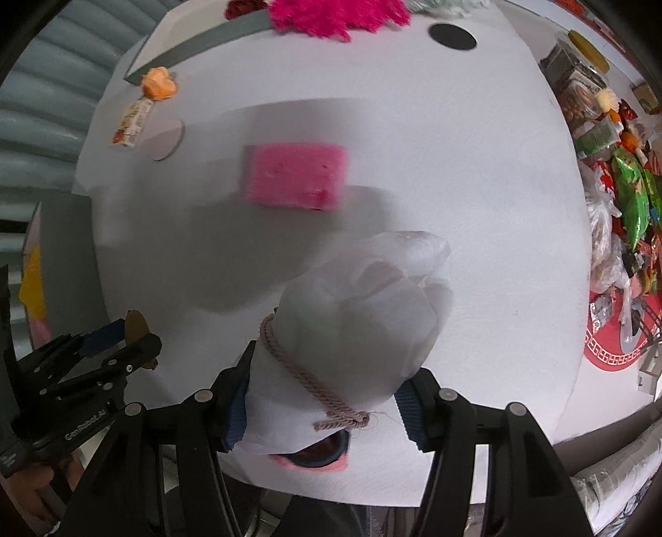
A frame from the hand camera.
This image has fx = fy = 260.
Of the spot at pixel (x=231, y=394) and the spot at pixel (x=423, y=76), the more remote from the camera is the spot at pixel (x=423, y=76).
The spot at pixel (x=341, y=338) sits 8.4 centimetres from the camera.
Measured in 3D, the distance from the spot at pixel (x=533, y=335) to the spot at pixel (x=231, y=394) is 22.0 centimetres.
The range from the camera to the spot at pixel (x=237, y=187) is 19.6 centimetres.
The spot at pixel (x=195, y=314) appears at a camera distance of 20.9 centimetres.
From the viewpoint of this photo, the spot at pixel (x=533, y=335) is 15.5 centimetres away.
